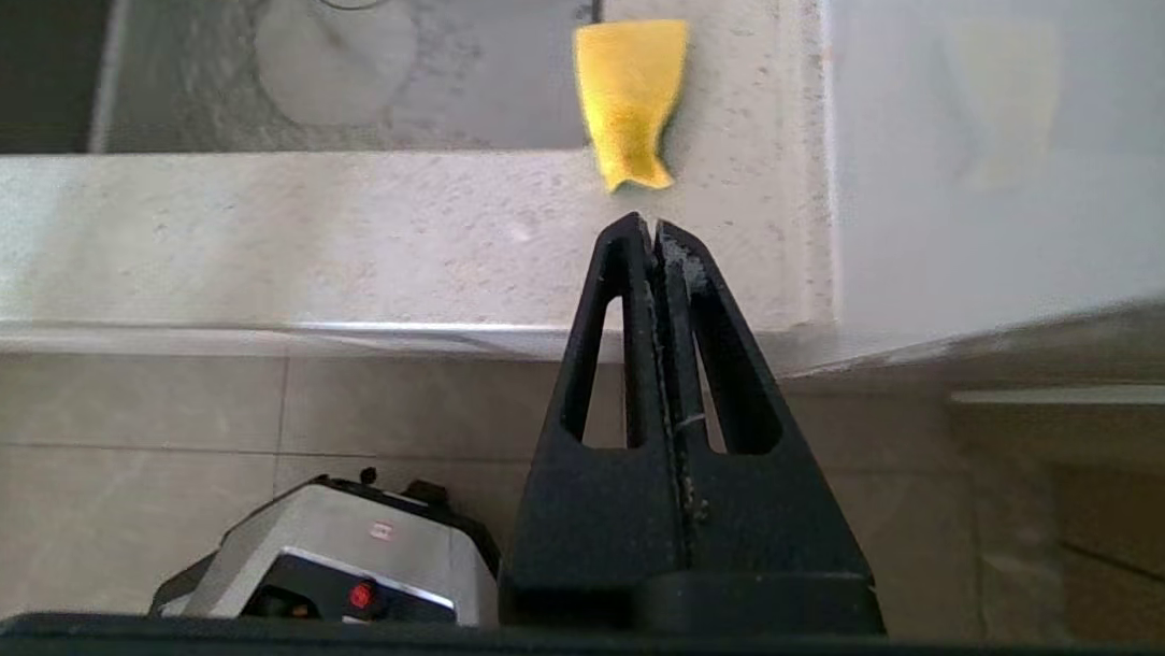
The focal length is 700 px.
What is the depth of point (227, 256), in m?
0.396
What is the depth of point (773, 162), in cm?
37.5
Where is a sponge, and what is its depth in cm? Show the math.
Pixel: (629, 97)
Endpoints: (631, 20), (631, 184)
Span in the image = 184 - 20 = 164 px
Real span ≈ 9.4 cm
Depth = focal length · real span / span in the image = 700 · 9.4 / 164 = 40.1 cm
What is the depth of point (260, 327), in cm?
38.6
